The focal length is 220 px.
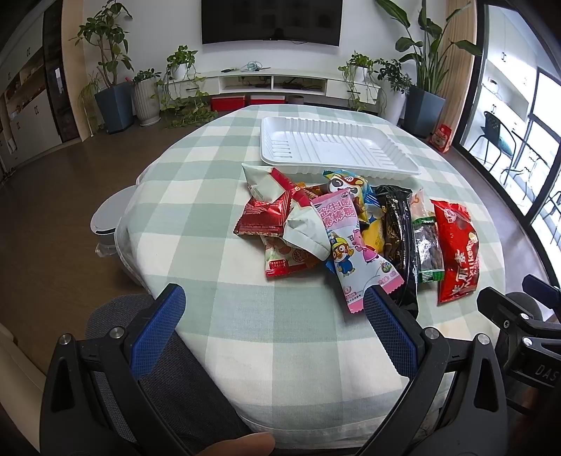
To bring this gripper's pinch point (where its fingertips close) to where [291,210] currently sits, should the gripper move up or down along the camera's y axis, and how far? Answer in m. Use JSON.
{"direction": "up", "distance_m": 0.049}

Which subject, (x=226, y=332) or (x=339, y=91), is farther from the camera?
(x=339, y=91)

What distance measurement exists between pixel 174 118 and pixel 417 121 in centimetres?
275.5

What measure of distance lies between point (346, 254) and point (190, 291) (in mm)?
151

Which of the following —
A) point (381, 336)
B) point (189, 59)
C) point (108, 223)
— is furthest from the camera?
point (189, 59)

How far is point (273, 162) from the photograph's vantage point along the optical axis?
1.002 feet

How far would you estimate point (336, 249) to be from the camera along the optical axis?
195mm

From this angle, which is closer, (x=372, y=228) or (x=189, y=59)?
(x=372, y=228)

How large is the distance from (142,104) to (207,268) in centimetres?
251.1

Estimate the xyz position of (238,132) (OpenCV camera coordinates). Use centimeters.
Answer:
(-7.7, -20.4, 44.4)

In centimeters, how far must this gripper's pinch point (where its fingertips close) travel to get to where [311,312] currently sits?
7.8

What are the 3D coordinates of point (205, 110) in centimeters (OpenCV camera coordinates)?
(-71.8, -120.7, 196.9)

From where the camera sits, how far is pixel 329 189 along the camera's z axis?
254 millimetres

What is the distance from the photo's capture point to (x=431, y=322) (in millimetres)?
169

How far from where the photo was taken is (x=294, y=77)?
192.3 centimetres

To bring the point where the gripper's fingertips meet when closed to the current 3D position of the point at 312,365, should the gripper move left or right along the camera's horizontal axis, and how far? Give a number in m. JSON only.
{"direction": "right", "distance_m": 0.032}

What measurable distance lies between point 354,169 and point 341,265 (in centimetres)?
18.2

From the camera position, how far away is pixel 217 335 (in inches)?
6.51

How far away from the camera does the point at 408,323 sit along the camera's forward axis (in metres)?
0.069

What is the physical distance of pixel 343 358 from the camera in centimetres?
15.4

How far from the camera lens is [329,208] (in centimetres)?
21.9

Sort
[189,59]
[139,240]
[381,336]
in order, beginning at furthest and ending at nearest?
1. [189,59]
2. [139,240]
3. [381,336]

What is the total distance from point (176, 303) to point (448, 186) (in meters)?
0.519

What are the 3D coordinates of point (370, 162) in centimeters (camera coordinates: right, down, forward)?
(19.3, -12.5, 38.9)

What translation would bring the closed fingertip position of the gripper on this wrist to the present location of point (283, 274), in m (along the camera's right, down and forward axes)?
(0.010, 0.014, 0.077)

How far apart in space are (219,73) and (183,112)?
577mm

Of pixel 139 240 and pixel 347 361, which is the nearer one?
pixel 347 361
